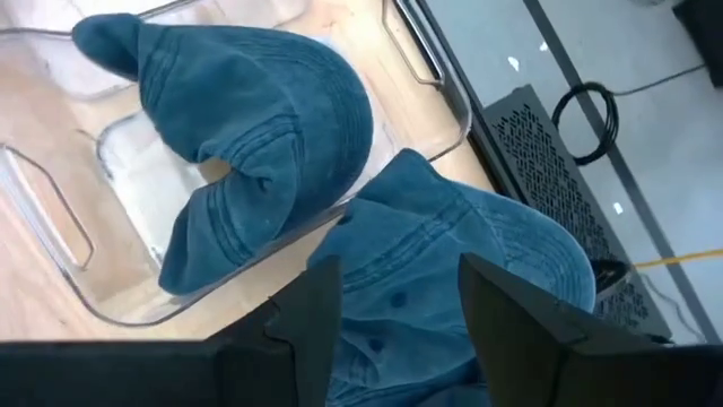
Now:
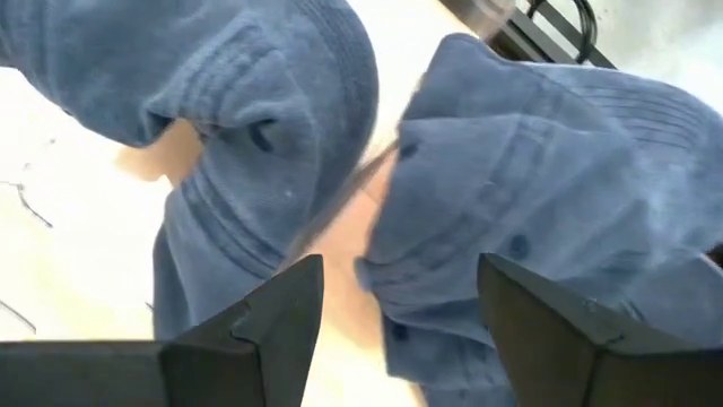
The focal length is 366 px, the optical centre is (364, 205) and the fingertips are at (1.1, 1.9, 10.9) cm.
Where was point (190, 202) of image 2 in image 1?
[208, 207]
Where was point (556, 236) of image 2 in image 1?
[425, 301]
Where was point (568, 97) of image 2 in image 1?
[471, 214]
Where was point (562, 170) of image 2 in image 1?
[436, 262]
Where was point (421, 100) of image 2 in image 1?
[371, 186]
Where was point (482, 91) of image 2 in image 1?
[414, 193]
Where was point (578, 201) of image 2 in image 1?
[448, 283]
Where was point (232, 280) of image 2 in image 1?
[219, 261]
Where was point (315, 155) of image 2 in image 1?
[290, 205]
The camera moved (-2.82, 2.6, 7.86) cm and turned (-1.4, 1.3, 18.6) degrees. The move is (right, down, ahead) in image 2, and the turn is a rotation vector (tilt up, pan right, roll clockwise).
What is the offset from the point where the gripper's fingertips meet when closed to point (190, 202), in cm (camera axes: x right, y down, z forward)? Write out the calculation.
Same point in image 1: (208, 207)
Lens distortion: small
Without the rotation = (208, 207) rotated by (1.4, -1.3, -18.6) degrees = (206, 250)
Disparity in y = 250 - 202 = 48 px
Pixels from centre = 250 - 205 = 45 px
Depth = (focal length · move down - pixels from centre · move ahead) / disparity = (366 · 2.6 - 45 · 7.86) / 48 = (951.6 - 353.7) / 48 = 597.9 / 48 = 12.5 cm
Right of the camera = (x - centre x) · depth / focal length = (190 - 364) · 12.5 / 366 = -5.9 cm
Down from the camera = (y - centre y) · depth / focal length = (202 - 205) · 12.5 / 366 = -0.1 cm
From the fingertips = (right, down, depth) - fingertips = (-5.9, -0.1, 12.5) - (1.1, 1.9, 10.9) = (-7.0, -2.0, 1.6) cm
Between the fingers? no
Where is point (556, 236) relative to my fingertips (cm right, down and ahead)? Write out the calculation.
Same point in image 1: (425, 301)
Lens distortion: small
Without the rotation = (425, 301) rotated by (1.4, -1.3, -18.6) degrees = (442, 268)
Disparity in x = 442 - 556 = -114 px
Pixels from centre = 442 - 364 = 78 px
Depth = (focal length · move right - pixels from centre · move ahead) / disparity = (366 · (-2.82) - 78 · 7.86) / (-114) = (-1032.12 - 613.08) / (-114) = -1645.2 / (-114) = 14.4 cm
Right of the camera = (x - centre x) · depth / focal length = (556 - 364) · 14.4 / 366 = 7.6 cm
Down from the camera = (y - centre y) · depth / focal length = (236 - 205) · 14.4 / 366 = 1.2 cm
From the fingertips = (right, down, depth) - fingertips = (7.6, 1.2, 14.4) - (1.1, 1.9, 10.9) = (6.5, -0.7, 3.5) cm
Between the fingers? no
